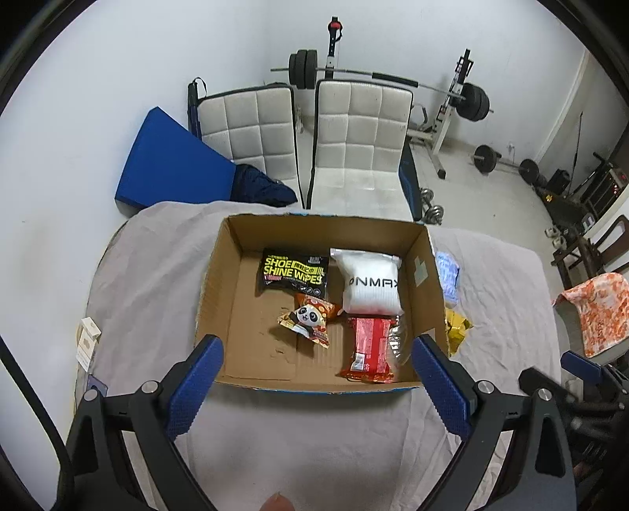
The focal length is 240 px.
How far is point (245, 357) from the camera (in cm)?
36.3
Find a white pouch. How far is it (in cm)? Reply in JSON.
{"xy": [370, 283], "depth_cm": 36.5}
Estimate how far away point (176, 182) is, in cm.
59.7
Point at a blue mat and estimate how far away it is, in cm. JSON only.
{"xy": [165, 165], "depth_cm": 54.9}
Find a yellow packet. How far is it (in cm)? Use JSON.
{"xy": [457, 328], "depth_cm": 34.3}
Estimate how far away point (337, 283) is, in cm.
43.0
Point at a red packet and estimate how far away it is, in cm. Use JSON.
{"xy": [370, 347], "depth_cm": 34.6}
